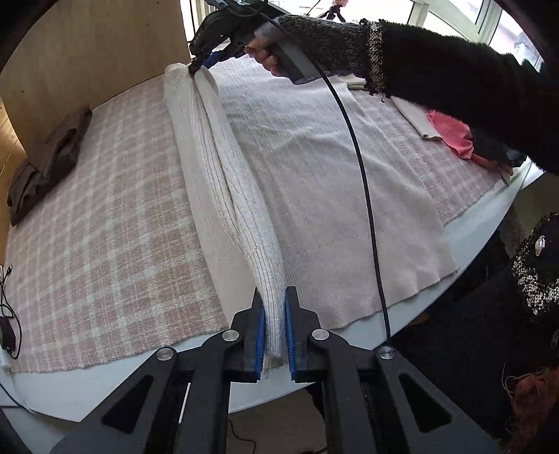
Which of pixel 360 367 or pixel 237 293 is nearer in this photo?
pixel 360 367

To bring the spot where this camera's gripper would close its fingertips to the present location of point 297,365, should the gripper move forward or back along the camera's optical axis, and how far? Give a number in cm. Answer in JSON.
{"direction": "back", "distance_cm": 6.3}

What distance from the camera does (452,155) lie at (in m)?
0.264

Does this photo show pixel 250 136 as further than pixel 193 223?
Yes

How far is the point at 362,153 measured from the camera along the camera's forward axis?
0.240 m

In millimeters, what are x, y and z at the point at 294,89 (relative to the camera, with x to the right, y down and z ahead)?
(29, -237, 288)

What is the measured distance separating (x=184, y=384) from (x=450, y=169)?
403mm

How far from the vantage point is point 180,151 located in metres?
0.229

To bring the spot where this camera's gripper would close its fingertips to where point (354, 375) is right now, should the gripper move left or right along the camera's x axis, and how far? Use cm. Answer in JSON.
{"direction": "right", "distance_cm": 2.5}

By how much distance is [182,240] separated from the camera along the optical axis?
193 millimetres

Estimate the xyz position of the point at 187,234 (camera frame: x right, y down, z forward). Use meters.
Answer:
(-0.085, -0.002, 0.195)

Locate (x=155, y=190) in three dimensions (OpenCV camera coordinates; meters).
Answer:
(-0.136, -0.051, 0.212)

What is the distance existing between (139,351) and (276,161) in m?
0.245

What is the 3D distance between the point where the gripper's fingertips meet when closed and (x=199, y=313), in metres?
0.083

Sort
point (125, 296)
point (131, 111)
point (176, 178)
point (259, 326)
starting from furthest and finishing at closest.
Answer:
1. point (131, 111)
2. point (176, 178)
3. point (125, 296)
4. point (259, 326)

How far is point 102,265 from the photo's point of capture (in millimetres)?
178

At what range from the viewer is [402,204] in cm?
21.7

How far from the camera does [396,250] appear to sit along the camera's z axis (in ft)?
0.646

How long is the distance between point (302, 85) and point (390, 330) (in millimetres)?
370

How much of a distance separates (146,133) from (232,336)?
0.305 metres

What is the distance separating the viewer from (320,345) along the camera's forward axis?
0.238ft

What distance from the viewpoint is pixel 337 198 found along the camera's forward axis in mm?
215

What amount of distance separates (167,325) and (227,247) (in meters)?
0.092

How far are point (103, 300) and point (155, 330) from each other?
7.4cm

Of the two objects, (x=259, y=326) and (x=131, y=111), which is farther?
(x=131, y=111)

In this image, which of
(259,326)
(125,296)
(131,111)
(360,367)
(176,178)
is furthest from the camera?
(131,111)

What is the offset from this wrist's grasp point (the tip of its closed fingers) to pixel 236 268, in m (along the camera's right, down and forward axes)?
(-0.033, -0.008, 0.047)
